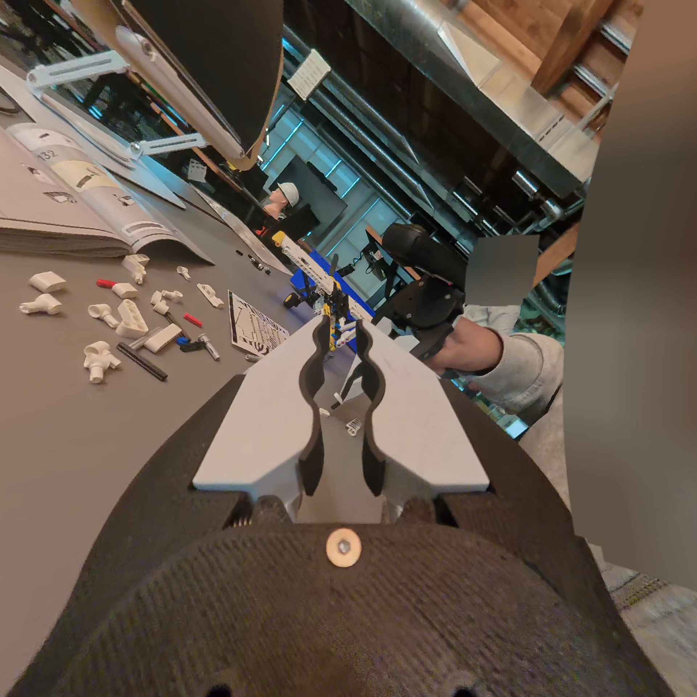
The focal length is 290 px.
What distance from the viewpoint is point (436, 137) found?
4.208 meters

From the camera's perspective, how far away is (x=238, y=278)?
461 mm

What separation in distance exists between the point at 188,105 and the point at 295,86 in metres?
2.826

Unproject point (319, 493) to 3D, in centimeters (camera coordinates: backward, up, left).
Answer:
(-21.2, -10.5, 2.1)

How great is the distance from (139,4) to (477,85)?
115.83 inches

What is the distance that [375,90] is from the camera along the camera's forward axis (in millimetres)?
4464

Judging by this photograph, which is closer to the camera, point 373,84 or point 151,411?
point 151,411

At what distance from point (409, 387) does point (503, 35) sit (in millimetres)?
4130

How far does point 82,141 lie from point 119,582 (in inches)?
21.33

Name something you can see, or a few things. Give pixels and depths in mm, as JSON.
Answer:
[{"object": "grey table", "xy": [75, 433], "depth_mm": 120}, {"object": "open instruction book", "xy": [75, 211], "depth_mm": 206}]

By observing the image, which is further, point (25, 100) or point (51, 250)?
point (25, 100)

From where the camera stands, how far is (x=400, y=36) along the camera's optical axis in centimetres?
254.2

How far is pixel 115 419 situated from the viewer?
138mm

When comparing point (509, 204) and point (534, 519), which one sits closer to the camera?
point (534, 519)

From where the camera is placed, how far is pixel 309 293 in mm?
516

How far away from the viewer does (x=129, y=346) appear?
17.3 centimetres

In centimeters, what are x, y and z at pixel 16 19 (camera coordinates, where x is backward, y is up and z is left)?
(-316.3, 355.5, 359.1)

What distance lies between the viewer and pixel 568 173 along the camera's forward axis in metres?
2.299
